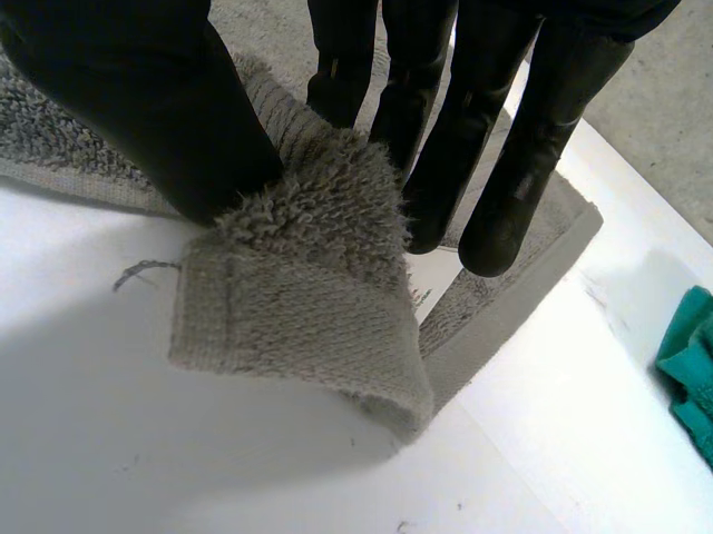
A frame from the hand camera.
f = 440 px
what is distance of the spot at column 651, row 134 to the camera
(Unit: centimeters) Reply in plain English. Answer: In camera coordinates, the spot at column 651, row 134 has a depth of 54.3 cm.
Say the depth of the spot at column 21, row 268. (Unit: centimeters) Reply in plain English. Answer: The spot at column 21, row 268 has a depth from the camera of 11.2 cm.
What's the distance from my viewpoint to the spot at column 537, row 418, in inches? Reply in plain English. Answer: Relative to the camera, the spot at column 537, row 418 sits at a depth of 7.2 in.
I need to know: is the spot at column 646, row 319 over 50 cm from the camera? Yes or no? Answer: No.
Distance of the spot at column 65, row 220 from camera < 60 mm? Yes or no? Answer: No.
